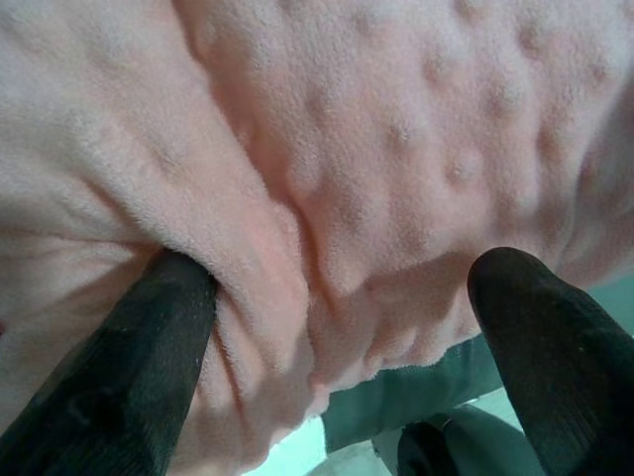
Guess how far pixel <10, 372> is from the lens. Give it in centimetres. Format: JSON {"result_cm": 9.0}
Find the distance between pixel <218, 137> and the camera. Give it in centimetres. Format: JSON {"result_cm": 8.3}
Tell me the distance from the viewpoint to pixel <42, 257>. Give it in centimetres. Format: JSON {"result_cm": 8.5}
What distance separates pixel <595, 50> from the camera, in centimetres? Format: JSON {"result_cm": 8.6}
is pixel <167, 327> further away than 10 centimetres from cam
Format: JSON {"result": false}
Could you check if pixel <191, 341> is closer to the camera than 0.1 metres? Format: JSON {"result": true}
